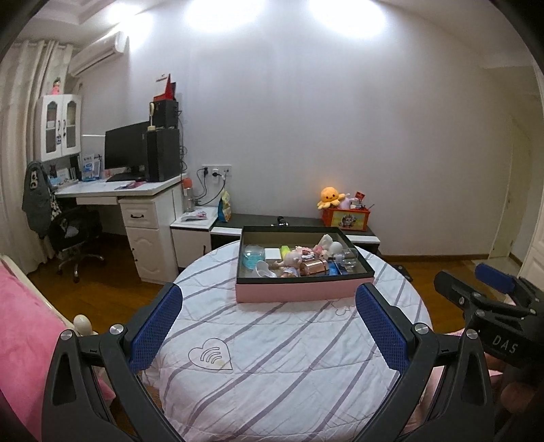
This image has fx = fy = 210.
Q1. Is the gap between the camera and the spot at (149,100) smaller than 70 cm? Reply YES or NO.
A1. NO.

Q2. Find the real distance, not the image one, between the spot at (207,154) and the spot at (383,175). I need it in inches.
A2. 56.3 in.

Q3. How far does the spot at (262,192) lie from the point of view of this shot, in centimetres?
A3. 162.5 cm.

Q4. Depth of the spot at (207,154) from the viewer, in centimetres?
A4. 153.7 cm.

